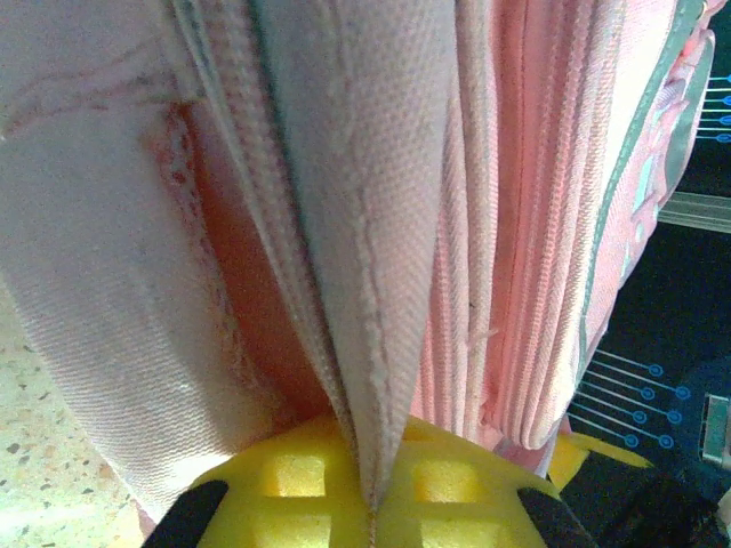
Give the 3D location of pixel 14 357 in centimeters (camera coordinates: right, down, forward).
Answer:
(-8.2, 2.0, 10.3)

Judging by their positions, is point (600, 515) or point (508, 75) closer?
point (508, 75)

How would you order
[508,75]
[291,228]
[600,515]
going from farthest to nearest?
[600,515] → [508,75] → [291,228]

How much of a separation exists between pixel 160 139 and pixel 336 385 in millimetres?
48

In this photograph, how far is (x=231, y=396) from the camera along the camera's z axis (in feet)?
0.270

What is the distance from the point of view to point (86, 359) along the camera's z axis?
7.8 centimetres

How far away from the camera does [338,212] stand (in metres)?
0.062

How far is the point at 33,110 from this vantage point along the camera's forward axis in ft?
0.238

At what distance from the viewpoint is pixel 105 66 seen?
69mm

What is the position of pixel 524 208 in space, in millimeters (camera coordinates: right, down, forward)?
(41, -17, 113)

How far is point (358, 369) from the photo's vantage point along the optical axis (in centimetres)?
6.9

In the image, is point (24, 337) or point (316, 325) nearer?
point (316, 325)

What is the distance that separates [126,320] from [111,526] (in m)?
0.098

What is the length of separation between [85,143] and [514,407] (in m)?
0.135

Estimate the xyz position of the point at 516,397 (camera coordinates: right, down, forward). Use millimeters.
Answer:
(48, 40, 142)

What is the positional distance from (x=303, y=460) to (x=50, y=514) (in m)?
0.095

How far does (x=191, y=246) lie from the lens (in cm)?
7.6

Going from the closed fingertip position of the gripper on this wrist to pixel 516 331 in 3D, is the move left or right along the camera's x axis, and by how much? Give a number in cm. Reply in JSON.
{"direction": "right", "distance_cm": 4.3}

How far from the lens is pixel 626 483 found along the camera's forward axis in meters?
0.269

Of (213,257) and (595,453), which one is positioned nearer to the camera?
(213,257)

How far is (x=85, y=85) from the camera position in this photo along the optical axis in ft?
0.229

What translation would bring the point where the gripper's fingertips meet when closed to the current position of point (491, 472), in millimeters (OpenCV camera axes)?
(18, -4, -27)

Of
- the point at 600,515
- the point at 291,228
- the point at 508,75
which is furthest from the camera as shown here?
the point at 600,515

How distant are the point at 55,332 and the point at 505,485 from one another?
0.078 m

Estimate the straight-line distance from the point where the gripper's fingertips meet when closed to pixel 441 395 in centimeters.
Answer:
3.1

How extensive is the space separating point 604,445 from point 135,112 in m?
0.343

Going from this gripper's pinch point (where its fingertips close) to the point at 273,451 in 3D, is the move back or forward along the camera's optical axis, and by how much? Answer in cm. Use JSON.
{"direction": "back", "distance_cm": 2.1}
